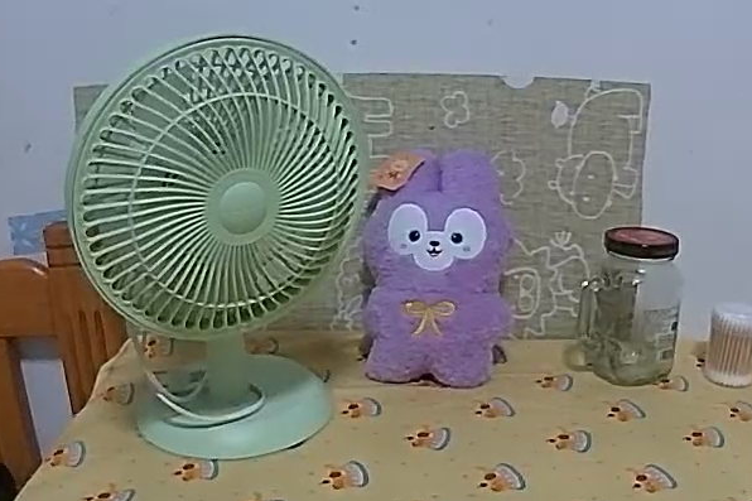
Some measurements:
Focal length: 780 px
**The purple plush bunny wider than 0.16 m? Return a boolean.**
false

**The green desk fan is fixed. To meet it, should the purple plush bunny go farther from the camera or closer to the camera? Reply with one of those two words.**
closer

**Which side is the purple plush bunny on compared to the green desk fan in the image, right or left?**
right

